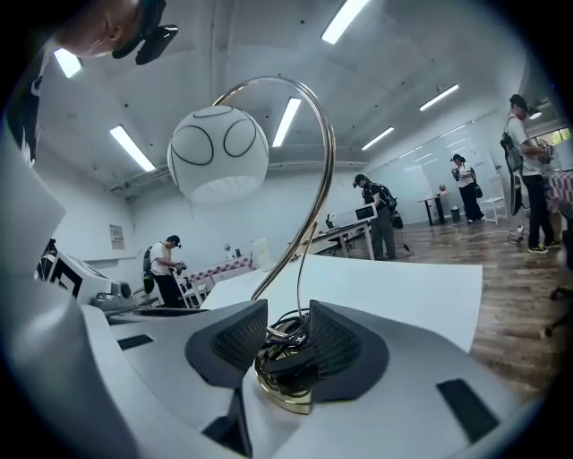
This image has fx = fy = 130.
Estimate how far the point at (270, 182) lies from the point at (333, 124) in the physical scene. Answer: Approximately 100 in
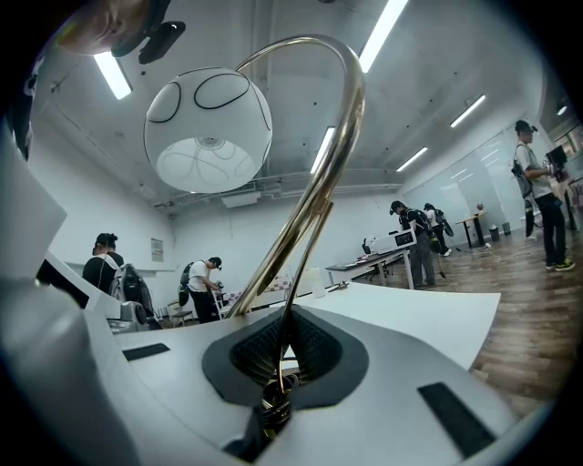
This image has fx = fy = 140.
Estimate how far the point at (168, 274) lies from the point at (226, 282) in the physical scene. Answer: Approximately 59 in
